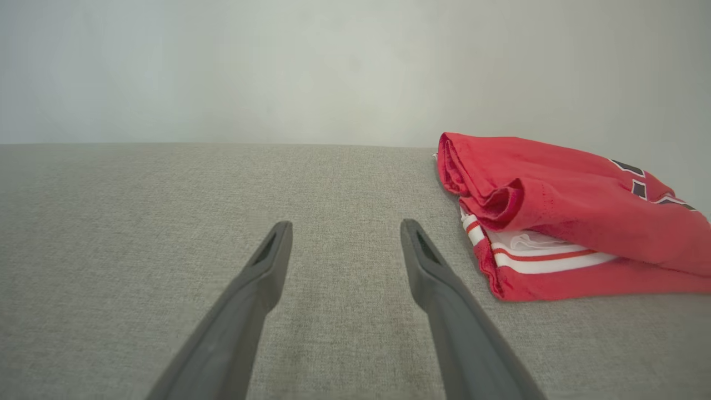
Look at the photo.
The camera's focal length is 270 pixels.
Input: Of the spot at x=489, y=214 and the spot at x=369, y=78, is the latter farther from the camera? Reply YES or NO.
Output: YES
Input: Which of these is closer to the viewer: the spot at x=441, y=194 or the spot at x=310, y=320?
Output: the spot at x=310, y=320
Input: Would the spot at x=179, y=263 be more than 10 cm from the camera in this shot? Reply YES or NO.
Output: YES
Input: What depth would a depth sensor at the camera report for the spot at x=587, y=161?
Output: 24.0 cm
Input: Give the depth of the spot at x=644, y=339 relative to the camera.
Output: 14.7 cm
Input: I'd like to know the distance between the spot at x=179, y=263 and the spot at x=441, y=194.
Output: 21.3 cm
